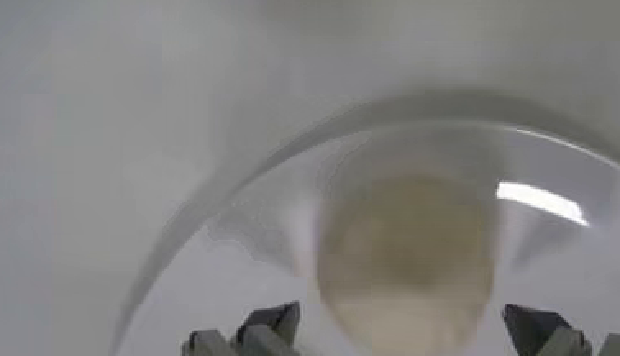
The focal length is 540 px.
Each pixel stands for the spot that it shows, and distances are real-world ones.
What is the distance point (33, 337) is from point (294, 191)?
0.146m

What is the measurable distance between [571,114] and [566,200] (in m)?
0.048

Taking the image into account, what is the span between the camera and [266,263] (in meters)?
0.251

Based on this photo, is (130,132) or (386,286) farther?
(130,132)

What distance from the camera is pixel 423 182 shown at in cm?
24.3

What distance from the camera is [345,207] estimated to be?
24.9 cm

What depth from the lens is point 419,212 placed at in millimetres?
246

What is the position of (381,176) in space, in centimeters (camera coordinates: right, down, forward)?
(3.3, -0.1, 24.5)

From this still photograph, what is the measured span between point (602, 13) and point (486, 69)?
68 millimetres

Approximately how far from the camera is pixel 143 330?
246mm

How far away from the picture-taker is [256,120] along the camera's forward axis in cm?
27.5

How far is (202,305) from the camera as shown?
0.817ft

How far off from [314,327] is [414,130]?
0.103 metres

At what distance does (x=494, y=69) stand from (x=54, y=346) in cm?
25.5

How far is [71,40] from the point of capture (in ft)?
0.950

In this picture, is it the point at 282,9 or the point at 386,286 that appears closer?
the point at 386,286

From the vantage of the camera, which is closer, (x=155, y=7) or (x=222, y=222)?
(x=222, y=222)

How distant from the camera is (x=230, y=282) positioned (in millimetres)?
250

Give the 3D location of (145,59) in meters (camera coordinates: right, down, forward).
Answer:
(-0.082, -0.059, 0.284)

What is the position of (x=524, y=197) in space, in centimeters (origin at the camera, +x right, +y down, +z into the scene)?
(10.0, 0.9, 24.1)

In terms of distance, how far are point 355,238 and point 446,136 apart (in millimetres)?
63
